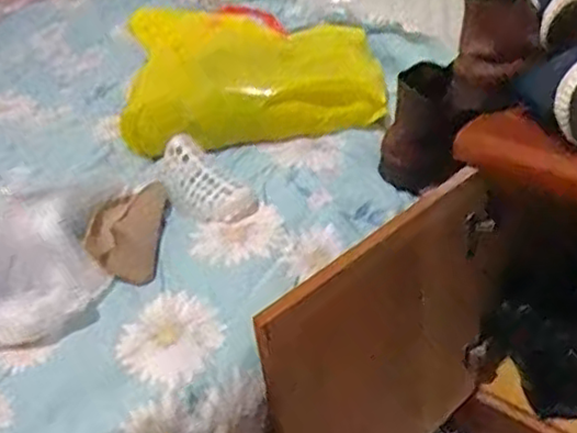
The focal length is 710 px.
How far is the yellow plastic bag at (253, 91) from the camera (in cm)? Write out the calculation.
Edges: (127, 88), (386, 88)
True size ≈ 35.4 cm
Apparent size = 386 - 127 = 259 px
Depth = focal length × true size / apparent size = 710 × 35.4 / 259 = 97.0 cm
